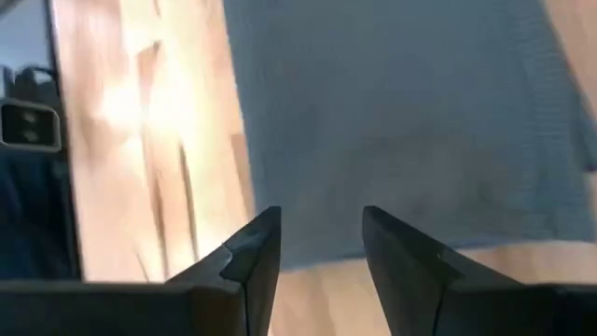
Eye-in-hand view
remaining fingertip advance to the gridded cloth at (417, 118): 6.9 cm
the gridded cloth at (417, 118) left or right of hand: right
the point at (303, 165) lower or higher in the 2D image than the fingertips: higher
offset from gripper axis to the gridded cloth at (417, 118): right 5.4 cm, up 2.4 cm
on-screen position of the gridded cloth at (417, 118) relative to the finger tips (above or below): above
